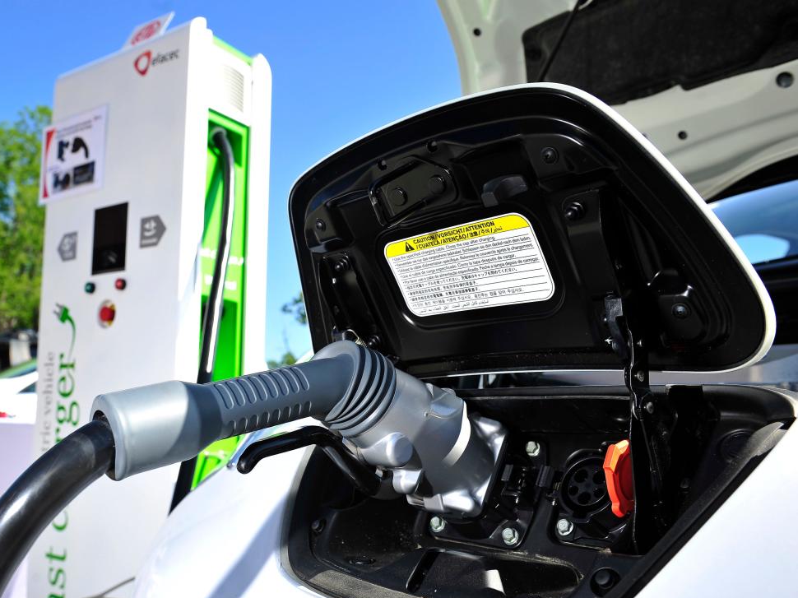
The distance of the orange charge port cap at column 619, row 477 from the charging nozzle handle at column 243, row 406 is about 33.4 cm.
The depth of the orange charge port cap is 102.3 cm.
The scene depth at the open charge port lid is 105.6 cm.
In camera coordinates, the spot at pixel column 582, row 113 has a depth of 95.8 cm.
